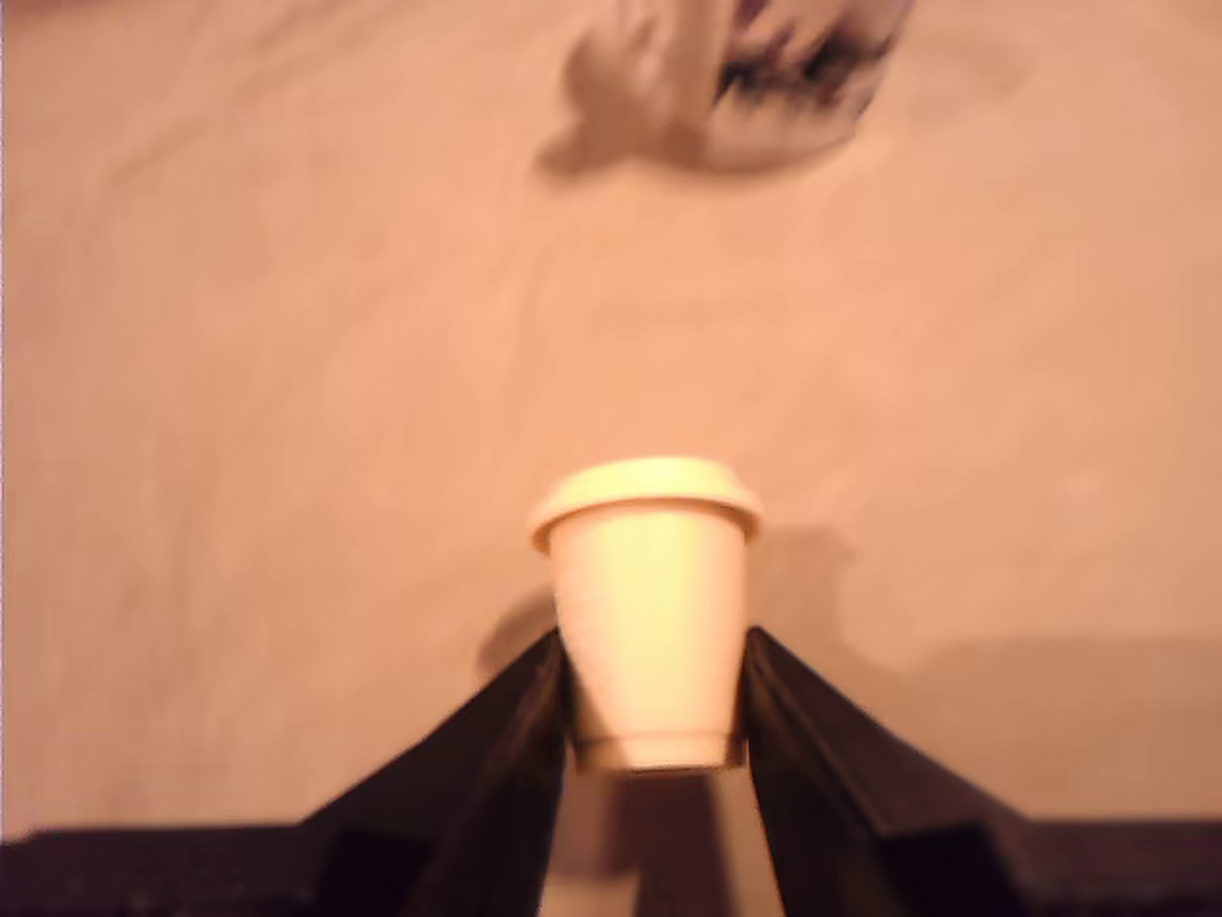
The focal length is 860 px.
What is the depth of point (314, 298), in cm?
20.3
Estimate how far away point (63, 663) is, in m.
0.15
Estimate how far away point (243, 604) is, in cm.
15.5
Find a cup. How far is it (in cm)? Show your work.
Location: (646, 535)
Opposite edges: (645, 459), (645, 768)
Apparent size = 768 - 459 = 309 px
Physical size: about 4.2 cm
Distance = focal length * physical size / apparent size = 860 * 4.2 / 309 = 11.7 cm
